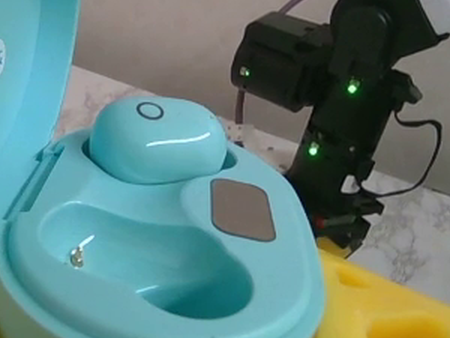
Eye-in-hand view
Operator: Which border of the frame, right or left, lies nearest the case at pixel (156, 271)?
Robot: left
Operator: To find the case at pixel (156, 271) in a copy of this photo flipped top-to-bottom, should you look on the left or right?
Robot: left
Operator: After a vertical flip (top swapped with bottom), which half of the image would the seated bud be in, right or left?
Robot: left
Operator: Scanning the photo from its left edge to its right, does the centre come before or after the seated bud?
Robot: after
